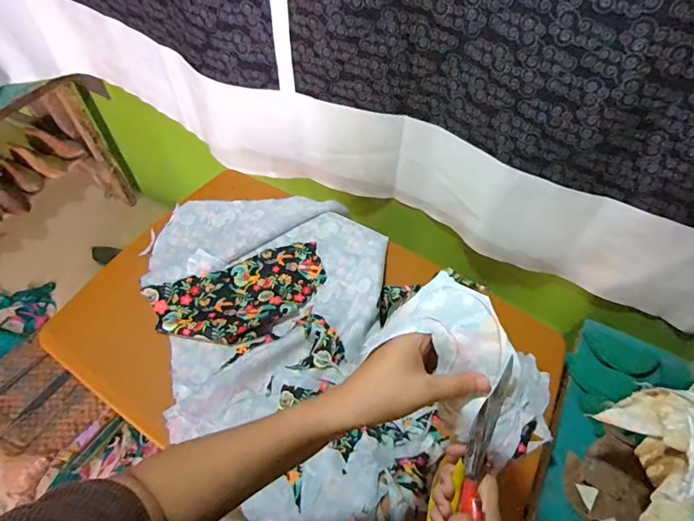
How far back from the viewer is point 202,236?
791mm

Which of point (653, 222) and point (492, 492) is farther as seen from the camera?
point (653, 222)

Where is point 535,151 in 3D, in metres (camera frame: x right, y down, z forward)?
(0.297, -0.172, 0.667)

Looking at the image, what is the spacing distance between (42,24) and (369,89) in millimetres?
880

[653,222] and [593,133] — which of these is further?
[653,222]

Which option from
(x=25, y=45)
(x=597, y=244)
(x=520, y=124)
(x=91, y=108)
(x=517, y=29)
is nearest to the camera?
(x=517, y=29)

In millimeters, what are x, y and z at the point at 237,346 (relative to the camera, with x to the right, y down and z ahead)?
(-173, 137, 670)

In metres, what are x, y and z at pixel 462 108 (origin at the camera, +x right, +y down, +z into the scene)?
(0.191, -0.252, 0.703)

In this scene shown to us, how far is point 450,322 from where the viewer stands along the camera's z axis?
1.076 ft

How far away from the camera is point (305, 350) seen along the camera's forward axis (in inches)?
25.98

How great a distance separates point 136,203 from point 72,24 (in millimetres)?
715

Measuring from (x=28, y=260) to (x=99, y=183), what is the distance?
0.355 meters

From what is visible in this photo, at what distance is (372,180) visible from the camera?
943 millimetres

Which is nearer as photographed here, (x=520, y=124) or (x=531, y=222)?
(x=520, y=124)

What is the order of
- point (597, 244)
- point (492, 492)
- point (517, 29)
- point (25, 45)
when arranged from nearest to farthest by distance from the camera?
point (492, 492) → point (517, 29) → point (597, 244) → point (25, 45)

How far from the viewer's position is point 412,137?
83.4 centimetres

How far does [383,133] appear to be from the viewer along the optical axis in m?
0.848

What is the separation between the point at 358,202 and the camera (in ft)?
3.510

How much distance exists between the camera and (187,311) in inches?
27.13

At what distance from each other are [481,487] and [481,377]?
90mm

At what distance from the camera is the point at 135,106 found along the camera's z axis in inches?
56.27

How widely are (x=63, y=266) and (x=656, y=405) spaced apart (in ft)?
5.661

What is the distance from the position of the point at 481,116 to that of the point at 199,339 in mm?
575
